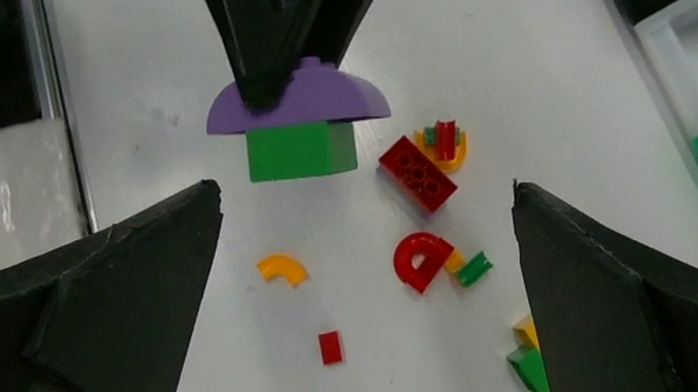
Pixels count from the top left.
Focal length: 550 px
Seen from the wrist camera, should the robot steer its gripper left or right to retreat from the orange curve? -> Right
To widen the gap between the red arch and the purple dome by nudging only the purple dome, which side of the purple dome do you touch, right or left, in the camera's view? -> Right
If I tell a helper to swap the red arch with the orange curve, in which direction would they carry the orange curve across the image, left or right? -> Right
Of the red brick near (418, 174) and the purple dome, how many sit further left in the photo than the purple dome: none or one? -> None
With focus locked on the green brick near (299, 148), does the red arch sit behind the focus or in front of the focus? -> Behind the focus
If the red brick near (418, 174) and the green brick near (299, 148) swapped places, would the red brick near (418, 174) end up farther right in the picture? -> No
